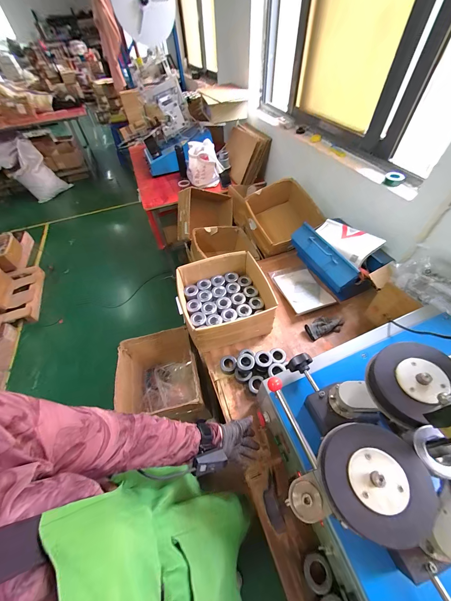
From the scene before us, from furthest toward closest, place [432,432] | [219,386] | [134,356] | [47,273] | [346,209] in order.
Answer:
[47,273] > [346,209] > [134,356] > [219,386] > [432,432]

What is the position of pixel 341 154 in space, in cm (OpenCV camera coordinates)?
(54.1, -67.9, 105.7)

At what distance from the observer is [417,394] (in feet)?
1.16

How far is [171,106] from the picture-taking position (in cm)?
152.0

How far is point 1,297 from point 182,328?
5.440ft

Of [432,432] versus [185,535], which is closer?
[432,432]

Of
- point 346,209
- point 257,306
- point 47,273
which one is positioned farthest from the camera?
point 47,273

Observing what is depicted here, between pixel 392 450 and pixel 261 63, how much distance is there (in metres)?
1.94

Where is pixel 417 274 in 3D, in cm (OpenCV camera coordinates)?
(61.5, -8.3, 72.7)

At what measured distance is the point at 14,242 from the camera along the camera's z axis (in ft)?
6.51

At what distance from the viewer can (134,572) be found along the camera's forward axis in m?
0.23

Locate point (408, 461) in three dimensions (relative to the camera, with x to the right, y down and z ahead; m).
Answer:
(0.253, 0.223, 0.314)

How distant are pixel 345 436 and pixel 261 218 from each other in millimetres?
1244

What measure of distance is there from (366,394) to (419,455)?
0.442 feet

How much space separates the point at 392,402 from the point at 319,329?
53.5 centimetres

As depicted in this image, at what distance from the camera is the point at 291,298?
0.99 m

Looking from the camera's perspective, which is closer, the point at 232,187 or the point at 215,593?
the point at 215,593

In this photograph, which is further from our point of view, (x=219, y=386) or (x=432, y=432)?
(x=219, y=386)

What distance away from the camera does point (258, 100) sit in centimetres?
149.3

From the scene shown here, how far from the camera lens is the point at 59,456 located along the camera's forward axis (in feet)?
0.79

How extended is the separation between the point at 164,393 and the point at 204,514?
1.875 feet

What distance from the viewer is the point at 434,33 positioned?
2.208 feet

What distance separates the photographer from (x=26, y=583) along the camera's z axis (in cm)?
16.2
